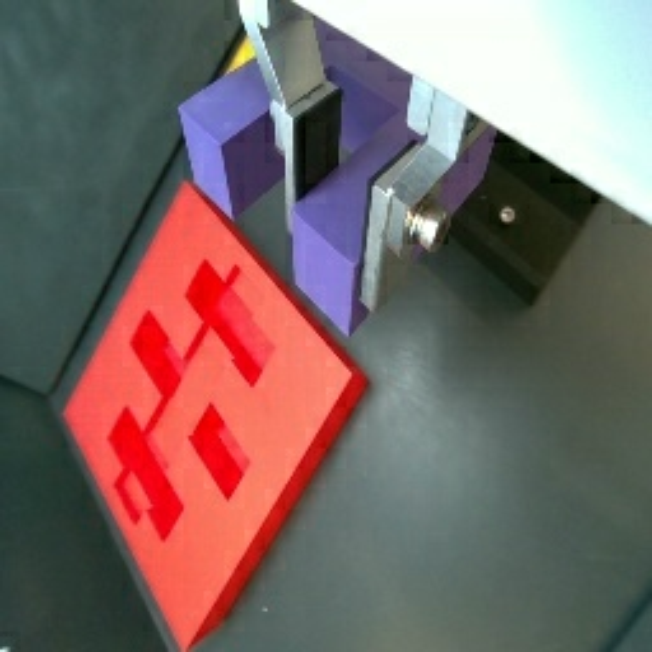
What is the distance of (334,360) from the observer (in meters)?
0.315

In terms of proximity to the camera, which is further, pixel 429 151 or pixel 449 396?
pixel 449 396

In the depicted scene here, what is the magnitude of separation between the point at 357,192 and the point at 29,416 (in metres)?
0.510

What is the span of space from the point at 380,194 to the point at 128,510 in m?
0.367

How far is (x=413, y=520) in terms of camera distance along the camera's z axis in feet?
1.075

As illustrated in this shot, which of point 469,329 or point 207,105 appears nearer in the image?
point 207,105

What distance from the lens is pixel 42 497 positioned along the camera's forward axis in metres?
0.431

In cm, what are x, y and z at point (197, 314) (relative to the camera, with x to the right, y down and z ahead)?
(-11.3, -1.0, 37.1)

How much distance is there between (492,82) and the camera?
2.69 inches

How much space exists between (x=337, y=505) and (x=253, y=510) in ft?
0.248

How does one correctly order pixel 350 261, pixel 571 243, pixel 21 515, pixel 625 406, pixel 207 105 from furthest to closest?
pixel 21 515 → pixel 571 243 → pixel 625 406 → pixel 207 105 → pixel 350 261

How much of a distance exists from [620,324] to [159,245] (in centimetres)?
40.3

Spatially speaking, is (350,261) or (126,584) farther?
(126,584)

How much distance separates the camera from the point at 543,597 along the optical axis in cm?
28.6

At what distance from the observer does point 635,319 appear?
287 mm

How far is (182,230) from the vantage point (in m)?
0.392

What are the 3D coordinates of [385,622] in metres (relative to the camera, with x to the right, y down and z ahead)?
(0.055, 0.181, 0.325)

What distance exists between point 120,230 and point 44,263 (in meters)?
0.091

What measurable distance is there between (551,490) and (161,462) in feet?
1.105

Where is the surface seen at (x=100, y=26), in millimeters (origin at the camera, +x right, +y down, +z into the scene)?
(-233, -243, 423)

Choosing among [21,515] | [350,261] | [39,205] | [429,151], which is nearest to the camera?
[429,151]

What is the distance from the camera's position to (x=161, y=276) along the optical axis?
0.394 metres

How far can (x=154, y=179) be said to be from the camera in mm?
479
